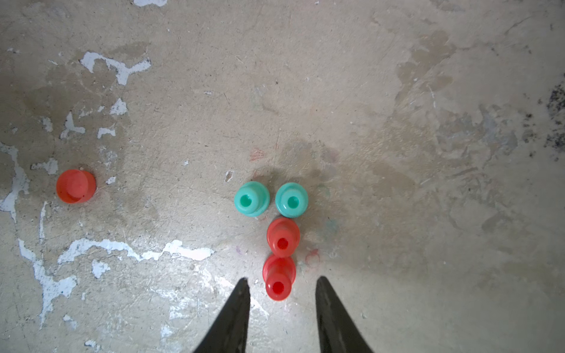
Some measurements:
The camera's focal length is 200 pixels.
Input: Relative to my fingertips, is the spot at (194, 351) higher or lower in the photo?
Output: lower
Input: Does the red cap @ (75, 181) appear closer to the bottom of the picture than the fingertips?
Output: no
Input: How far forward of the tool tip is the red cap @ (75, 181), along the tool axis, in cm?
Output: 8.1 centimetres
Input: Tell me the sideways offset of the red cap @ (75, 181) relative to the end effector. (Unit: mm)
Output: 172 millimetres to the left
